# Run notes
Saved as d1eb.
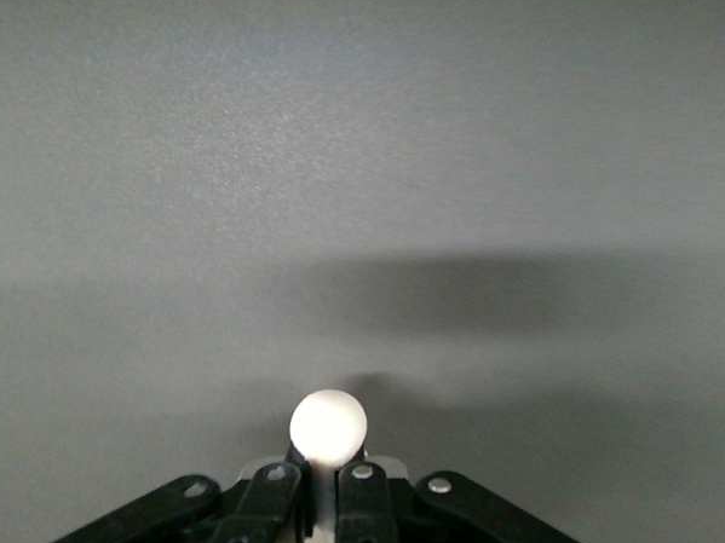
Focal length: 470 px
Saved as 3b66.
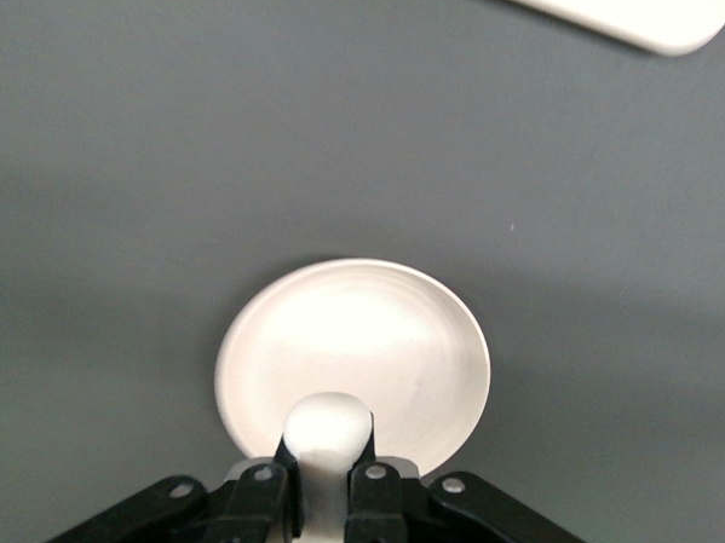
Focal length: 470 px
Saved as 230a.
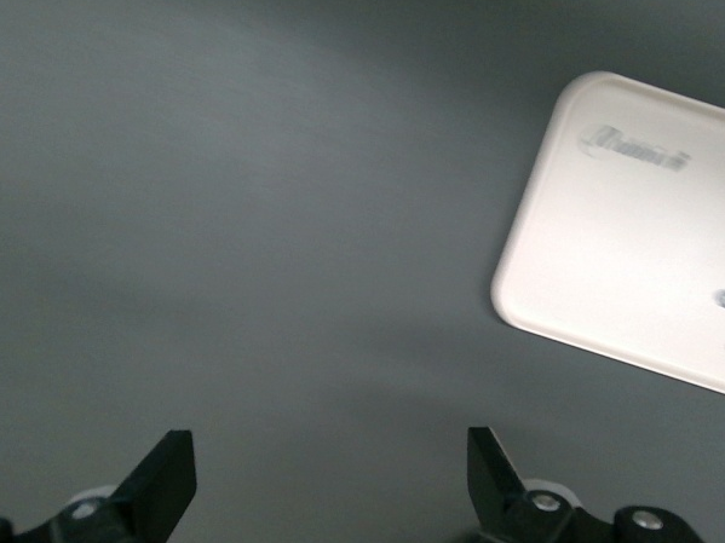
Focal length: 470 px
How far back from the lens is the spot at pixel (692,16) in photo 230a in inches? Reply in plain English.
It's roughly 15.1 inches from the lens.
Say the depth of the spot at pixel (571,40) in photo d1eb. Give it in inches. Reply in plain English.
That's 6.5 inches.
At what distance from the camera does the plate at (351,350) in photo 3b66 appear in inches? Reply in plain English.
14.1 inches from the camera.
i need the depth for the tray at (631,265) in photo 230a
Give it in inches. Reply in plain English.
It's roughly 16.2 inches from the lens.
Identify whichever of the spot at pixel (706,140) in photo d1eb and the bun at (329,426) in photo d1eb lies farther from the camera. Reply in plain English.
The spot at pixel (706,140) in photo d1eb, it's more distant.
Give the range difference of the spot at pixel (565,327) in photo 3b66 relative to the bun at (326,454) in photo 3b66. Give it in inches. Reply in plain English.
9.8 inches more distance.
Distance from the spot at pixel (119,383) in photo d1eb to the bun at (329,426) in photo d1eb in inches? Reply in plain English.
It comes to 4.2 inches.
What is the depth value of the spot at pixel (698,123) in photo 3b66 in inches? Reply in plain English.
Close to 13.0 inches.
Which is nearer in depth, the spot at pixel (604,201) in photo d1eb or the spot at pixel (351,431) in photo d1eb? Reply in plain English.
It looks like the spot at pixel (351,431) in photo d1eb is nearer.
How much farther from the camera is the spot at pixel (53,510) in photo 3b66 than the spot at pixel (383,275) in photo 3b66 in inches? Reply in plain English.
2.1 inches, approximately.
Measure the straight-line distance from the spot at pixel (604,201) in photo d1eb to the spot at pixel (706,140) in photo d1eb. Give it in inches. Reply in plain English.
About 1.6 inches, straight-line.
